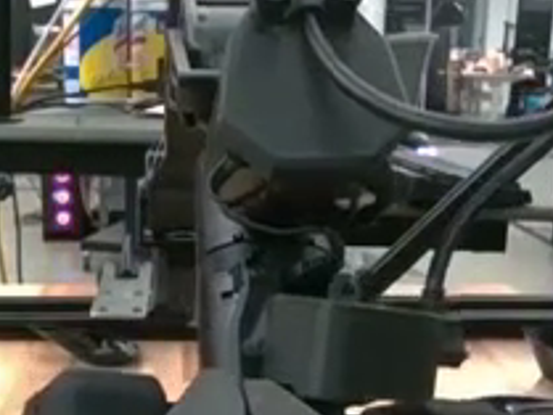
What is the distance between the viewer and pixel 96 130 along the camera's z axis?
44.57 inches

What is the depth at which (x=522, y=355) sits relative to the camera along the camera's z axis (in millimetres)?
772

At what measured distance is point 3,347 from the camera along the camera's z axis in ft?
2.39

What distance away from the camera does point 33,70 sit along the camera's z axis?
1.35 meters

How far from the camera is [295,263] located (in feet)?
1.06

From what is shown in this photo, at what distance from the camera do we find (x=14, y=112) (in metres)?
1.31

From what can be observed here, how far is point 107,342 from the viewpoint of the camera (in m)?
0.73

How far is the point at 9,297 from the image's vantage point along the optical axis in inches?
32.05

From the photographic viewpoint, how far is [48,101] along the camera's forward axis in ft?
4.57
